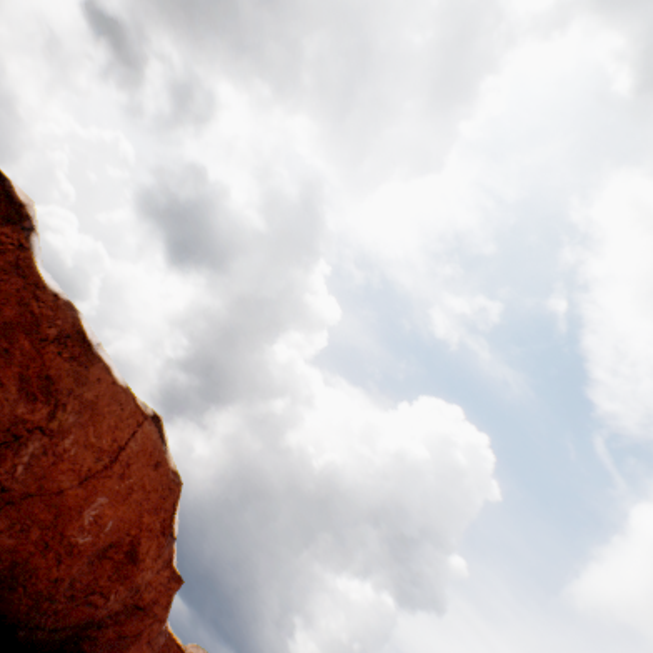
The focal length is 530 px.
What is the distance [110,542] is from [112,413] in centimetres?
687

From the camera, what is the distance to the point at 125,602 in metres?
25.5

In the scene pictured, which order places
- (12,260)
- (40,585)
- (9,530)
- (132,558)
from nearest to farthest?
(12,260) < (9,530) < (40,585) < (132,558)

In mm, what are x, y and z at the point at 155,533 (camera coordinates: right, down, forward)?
(-7468, 8825, 23123)

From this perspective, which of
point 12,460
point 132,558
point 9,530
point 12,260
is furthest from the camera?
point 132,558

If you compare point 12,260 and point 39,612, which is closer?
point 12,260

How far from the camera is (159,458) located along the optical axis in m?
20.8

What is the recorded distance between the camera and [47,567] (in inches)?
775

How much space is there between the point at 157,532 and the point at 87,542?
146 inches

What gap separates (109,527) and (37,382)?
751 cm

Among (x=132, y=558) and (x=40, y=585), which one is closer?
(x=40, y=585)

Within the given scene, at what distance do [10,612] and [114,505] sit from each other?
5603 millimetres

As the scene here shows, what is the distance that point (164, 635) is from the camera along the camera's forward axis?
31.2m

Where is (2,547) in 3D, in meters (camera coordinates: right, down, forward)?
(-11.18, 7.49, 18.28)

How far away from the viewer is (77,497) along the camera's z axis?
61.1 feet

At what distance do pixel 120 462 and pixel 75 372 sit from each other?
14.9 feet

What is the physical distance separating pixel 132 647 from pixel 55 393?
19511mm

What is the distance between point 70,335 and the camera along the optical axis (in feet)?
52.0

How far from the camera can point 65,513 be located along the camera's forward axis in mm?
18711

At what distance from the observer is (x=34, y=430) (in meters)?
16.3

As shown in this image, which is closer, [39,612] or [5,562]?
[5,562]

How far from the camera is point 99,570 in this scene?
22.4 meters

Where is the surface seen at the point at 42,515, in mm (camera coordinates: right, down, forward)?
(-9843, 6422, 18312)
